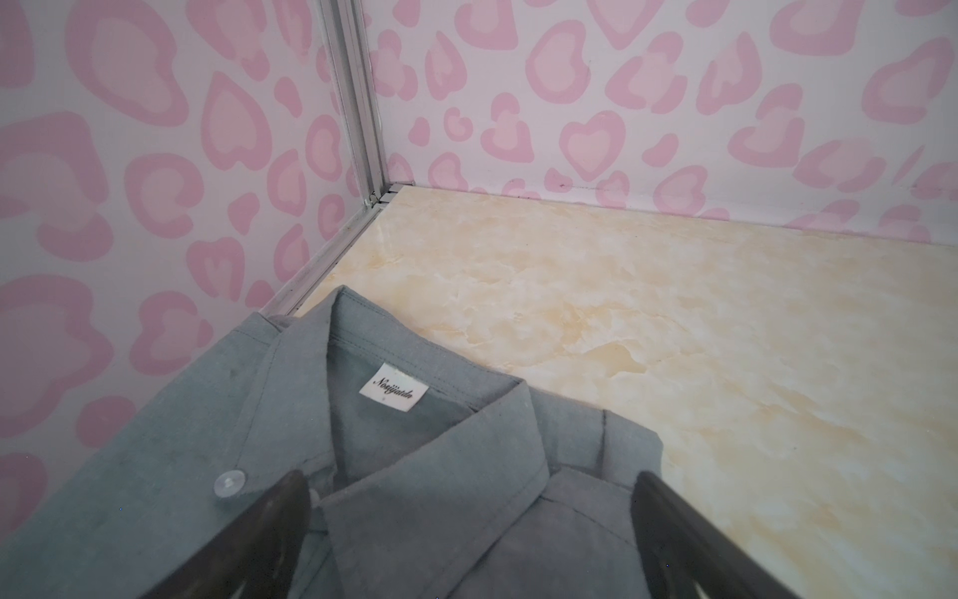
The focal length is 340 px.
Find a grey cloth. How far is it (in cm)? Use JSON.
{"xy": [474, 491], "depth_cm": 15.5}
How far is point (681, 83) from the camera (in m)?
0.346
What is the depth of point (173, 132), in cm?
25.4
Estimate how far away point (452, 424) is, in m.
0.188
